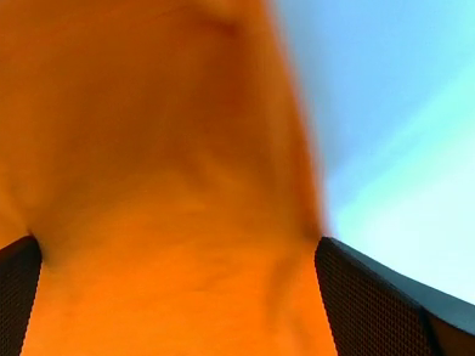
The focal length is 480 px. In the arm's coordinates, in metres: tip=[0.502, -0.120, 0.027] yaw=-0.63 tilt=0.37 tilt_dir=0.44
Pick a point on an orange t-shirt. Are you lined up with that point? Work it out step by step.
Orange t-shirt: pixel (106, 112)
Spot straight below the gripper: (171, 234)
Gap right in the image ~ -0.017 m
Gap up in the image ~ 0.044 m
Image right, in the arm's axes = (cos(yaw), sin(yaw)) = (cos(-0.63), sin(-0.63)) = (0.808, -0.589)
Image up, in the arm's axes = (-sin(yaw), cos(yaw)) = (0.589, 0.808)
Move = gap right * image right + gap up * image up = -0.017 * (0.808, -0.589) + 0.044 * (0.589, 0.808) = (0.012, 0.046) m
Target = tip + move = (0.502, -0.120) + (0.012, 0.046) = (0.514, -0.074) m
Distance to move = sqrt(0.012**2 + 0.046**2) = 0.048 m
Lined up (within 0.02 m)? 0.048 >= 0.02, so no
